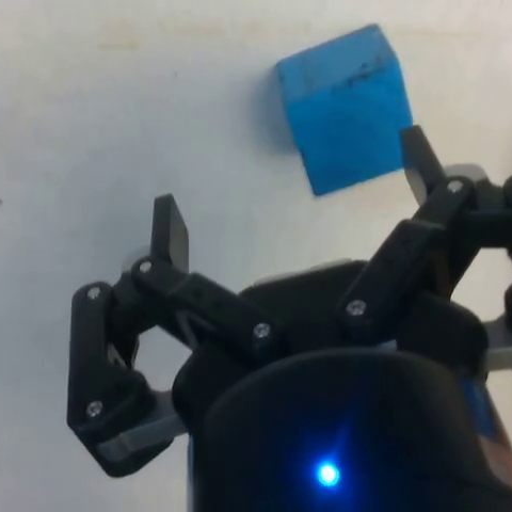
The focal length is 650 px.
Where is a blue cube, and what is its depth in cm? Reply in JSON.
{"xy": [344, 95], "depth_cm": 26.8}
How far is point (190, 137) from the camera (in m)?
0.336
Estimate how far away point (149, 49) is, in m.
0.310
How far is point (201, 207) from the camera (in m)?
0.360
